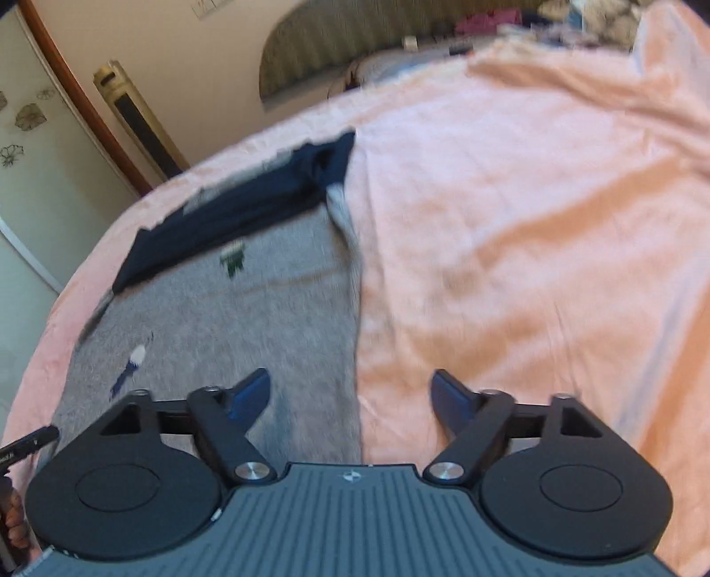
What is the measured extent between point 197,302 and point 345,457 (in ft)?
0.683

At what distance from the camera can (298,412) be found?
170 mm

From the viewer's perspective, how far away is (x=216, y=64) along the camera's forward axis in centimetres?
101.0

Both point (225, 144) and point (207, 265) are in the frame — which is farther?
point (225, 144)

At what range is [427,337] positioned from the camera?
0.170 metres

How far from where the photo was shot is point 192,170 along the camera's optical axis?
2.202ft

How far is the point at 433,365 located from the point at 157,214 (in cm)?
62.5

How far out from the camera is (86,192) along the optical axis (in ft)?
3.326

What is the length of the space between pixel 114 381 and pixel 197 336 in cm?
12.7

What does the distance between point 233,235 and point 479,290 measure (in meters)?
0.263

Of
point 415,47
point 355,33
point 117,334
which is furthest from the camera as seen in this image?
point 355,33

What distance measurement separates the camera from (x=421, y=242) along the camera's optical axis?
218 mm

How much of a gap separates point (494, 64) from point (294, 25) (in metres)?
1.006

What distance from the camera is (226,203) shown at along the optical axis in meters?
0.379

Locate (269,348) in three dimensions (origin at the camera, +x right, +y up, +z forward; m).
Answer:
(-0.054, -0.033, 0.209)

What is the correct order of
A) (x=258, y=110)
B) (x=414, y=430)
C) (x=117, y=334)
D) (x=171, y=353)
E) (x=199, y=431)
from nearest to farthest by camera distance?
(x=199, y=431)
(x=414, y=430)
(x=171, y=353)
(x=117, y=334)
(x=258, y=110)

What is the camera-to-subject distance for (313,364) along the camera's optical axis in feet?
0.612

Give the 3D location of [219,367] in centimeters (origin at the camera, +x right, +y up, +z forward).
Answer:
(-9.3, -4.9, 21.6)

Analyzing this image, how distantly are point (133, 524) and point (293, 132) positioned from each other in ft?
1.934

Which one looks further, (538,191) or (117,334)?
(117,334)

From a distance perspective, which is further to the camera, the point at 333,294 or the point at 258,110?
the point at 258,110

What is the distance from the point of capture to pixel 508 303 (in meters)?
0.159

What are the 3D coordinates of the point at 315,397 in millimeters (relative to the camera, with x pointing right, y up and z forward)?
(-20, -54, 172)
